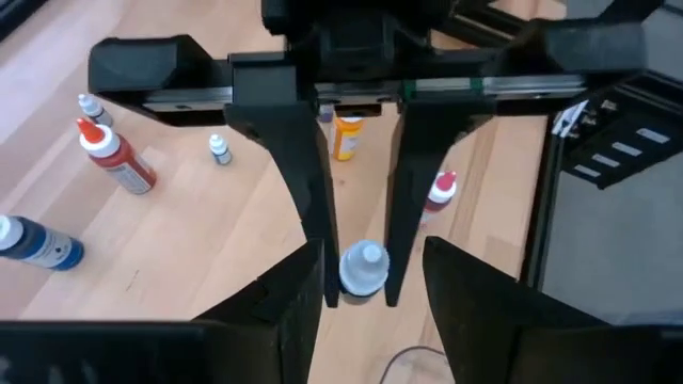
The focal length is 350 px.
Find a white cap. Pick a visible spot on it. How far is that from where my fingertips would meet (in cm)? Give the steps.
Where the fingertips would meet: at (376, 255), depth: about 11.0 cm
White cap: at (364, 262), depth: about 11.4 cm
Ahead = object depth - fingertip depth = 11.4 - 11.0 = 0.4 cm
Right of the fingertips: about -0.4 cm
Down from the fingertips: about 0.3 cm
Total distance = sqrt(ahead^2 + right^2 + down^2) = sqrt(0.4^2 + (-0.4)^2 + 0.3^2) = 0.6 cm
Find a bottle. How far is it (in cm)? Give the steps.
Position in the image: (110, 149)
Edge pixels: (103, 168), (126, 140)
Apparent span = sqrt((126 - 103)^2 + (168 - 140)^2) = 36 px
True span: about 3.3 cm
Distance = focal length * true span / apparent span = 350 * 3.3 / 36 = 32.1 cm
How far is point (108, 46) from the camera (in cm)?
11.1
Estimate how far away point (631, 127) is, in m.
0.547
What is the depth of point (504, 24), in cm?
53.8
